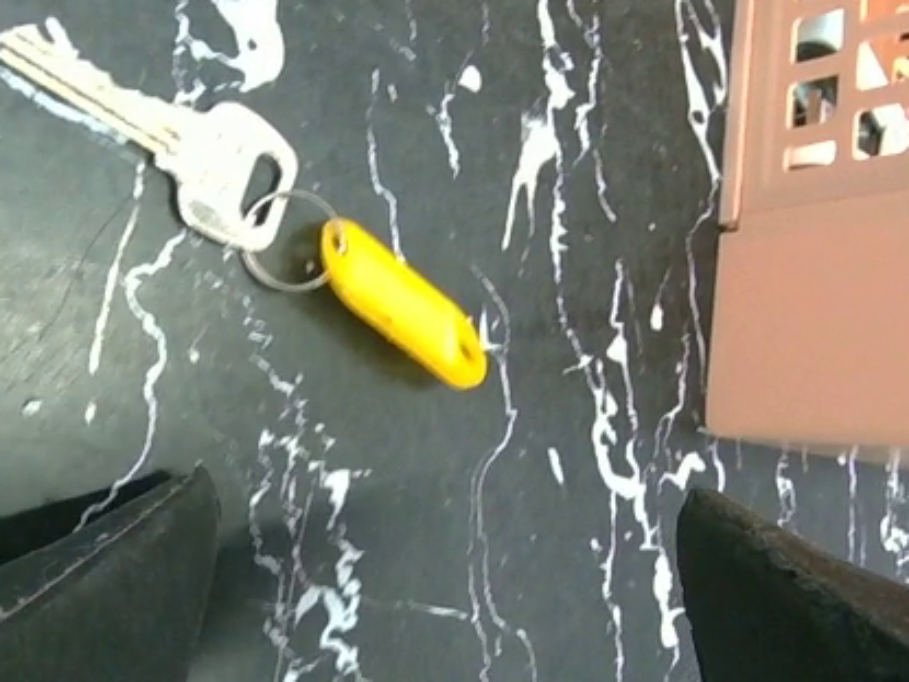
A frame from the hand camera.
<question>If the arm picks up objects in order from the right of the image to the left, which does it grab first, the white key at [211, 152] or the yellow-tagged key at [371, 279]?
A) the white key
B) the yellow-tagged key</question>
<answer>B</answer>
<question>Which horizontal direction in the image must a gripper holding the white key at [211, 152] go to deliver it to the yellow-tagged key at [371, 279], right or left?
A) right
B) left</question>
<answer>A</answer>
